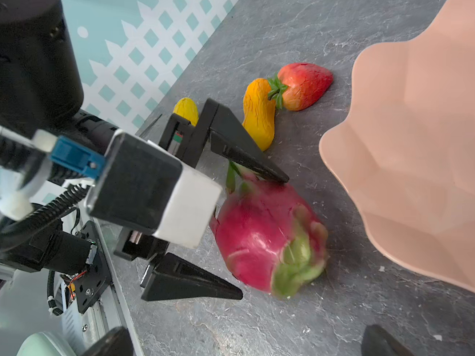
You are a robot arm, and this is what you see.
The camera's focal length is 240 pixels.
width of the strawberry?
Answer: 7.4 centimeters
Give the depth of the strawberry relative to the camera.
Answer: 30.4 centimeters
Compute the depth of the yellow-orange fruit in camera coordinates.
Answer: 32.5 centimeters
